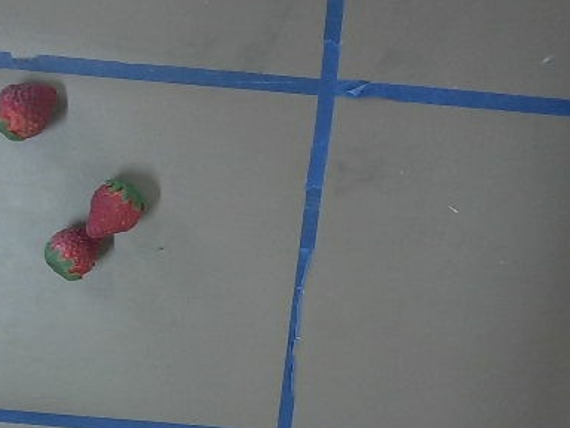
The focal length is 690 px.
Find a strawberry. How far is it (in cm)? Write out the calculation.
Pixel: (119, 205)
Edge pixels: (91, 208), (144, 208)
Apparent size = 144 - 91 = 53 px
Real size ~ 3.1 cm
Distance from the camera = focal length * real size / apparent size = 690 * 3.1 / 53 = 40.4 cm
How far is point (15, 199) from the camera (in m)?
0.432
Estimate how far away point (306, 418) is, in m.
0.468
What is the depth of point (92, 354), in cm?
45.8
